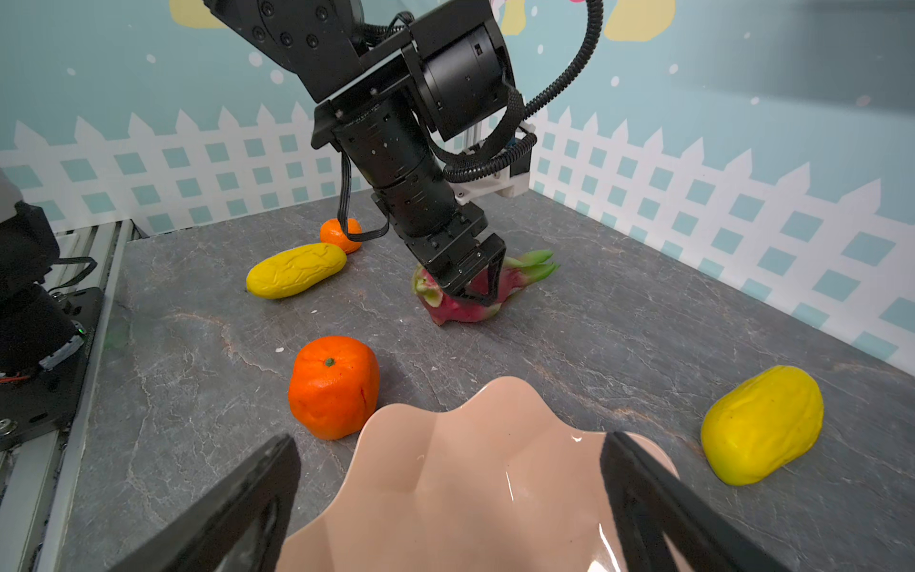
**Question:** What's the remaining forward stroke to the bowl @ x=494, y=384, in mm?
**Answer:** 120 millimetres.

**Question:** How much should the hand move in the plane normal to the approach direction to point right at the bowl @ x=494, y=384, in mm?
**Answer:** Right by 37 millimetres / down by 93 millimetres.

